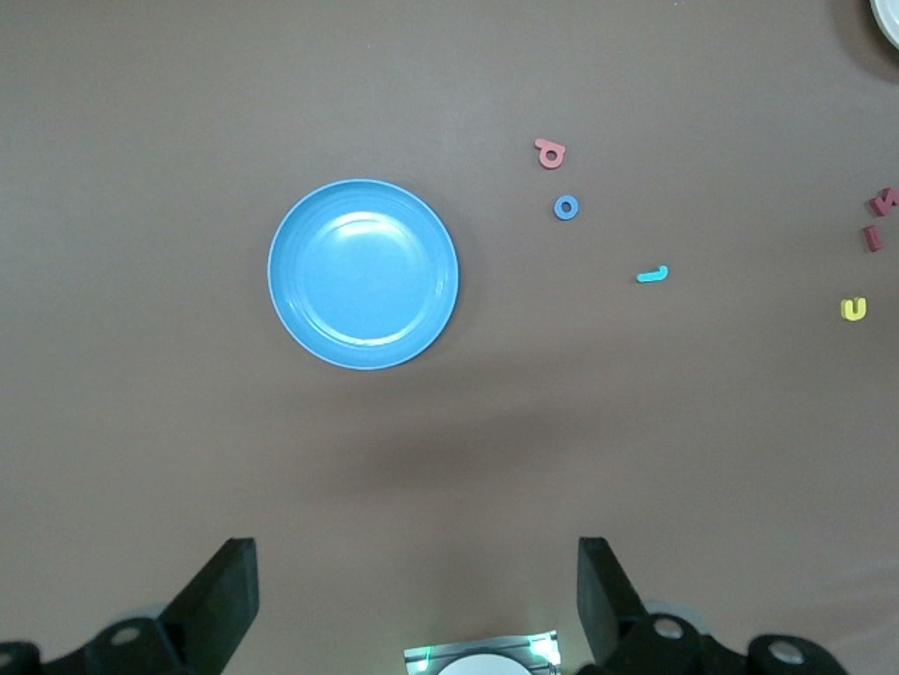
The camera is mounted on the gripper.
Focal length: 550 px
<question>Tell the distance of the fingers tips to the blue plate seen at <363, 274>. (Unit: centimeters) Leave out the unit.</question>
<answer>44.7</answer>
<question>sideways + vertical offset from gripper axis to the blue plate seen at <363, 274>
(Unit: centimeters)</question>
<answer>left by 8.7; up by 9.9</answer>
